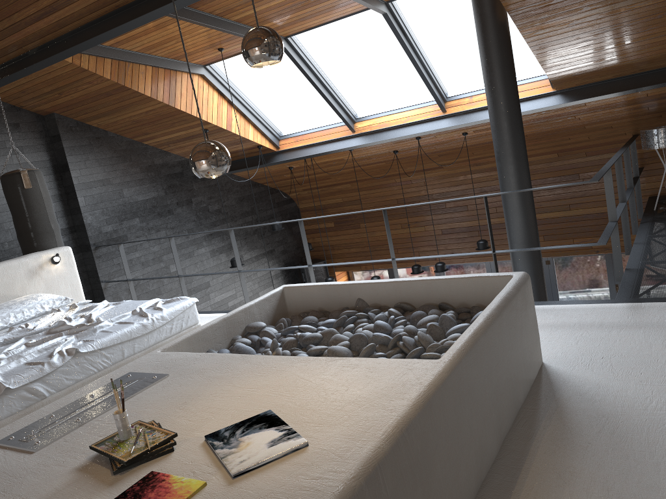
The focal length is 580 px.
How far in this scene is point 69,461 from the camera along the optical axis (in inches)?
83.3

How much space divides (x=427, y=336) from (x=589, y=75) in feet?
14.2

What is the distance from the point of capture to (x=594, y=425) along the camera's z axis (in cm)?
272

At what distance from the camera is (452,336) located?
3.05 m

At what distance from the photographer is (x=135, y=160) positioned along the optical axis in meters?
8.05

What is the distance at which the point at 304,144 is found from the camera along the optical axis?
8279mm

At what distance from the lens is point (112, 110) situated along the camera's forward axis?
276 inches

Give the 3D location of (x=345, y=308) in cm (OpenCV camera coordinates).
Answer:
(8, 42, 404)

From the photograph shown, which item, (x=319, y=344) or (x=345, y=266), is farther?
(x=345, y=266)

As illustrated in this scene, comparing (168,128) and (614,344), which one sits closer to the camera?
(614,344)

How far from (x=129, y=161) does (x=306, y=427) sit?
6.79 meters

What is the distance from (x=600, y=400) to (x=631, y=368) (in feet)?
1.39

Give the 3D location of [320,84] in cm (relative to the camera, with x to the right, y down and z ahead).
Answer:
(-15, -205, 722)

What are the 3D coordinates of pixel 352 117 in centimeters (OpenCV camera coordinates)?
(27, -177, 777)

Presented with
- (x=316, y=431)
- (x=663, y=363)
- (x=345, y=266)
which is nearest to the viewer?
(x=316, y=431)

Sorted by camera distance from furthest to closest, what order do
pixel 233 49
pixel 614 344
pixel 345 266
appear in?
pixel 345 266 > pixel 233 49 > pixel 614 344

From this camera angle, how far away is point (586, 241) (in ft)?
28.5

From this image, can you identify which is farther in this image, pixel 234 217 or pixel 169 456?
pixel 234 217

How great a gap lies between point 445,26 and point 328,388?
5.03 metres

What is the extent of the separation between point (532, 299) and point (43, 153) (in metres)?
6.23

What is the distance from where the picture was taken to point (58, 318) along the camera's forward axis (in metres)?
4.60

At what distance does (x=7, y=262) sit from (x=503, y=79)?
4.69 metres

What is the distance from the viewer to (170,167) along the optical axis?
8568mm
